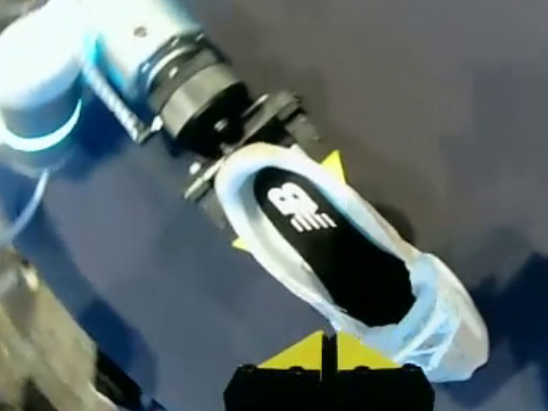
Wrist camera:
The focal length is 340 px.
**Question:** Of pixel (365, 31) and pixel (94, 313), which is a longer way from the camera? Tell me briefly.
**Answer:** I think pixel (94, 313).

**Question:** Say which is more distant from the camera: pixel (174, 360) or the dark insole at pixel (333, 242). Tell me briefly.
**Answer:** It would be pixel (174, 360).

**Question:** Can you tell me which is farther away, pixel (211, 204) or pixel (78, 362)? Tell me briefly.
**Answer:** Pixel (78, 362) is further.

**Question:** How far is it from the dark insole at pixel (333, 242) over to pixel (365, 31)? Tell me briefly.
**Answer:** About 22.9 cm apart.

**Question:** Distance from pixel (78, 362) to pixel (50, 289)? Tell me briefly.
**Answer:** Best guess: 131.2 cm.

**Question:** How much distance separates the camera from pixel (50, 289)? Tell me briefly.
**Answer:** Maybe 41.3 cm.

**Question:** Pixel (183, 102) — depth? Tell me briefly.
**Answer:** Its depth is about 22.5 cm.

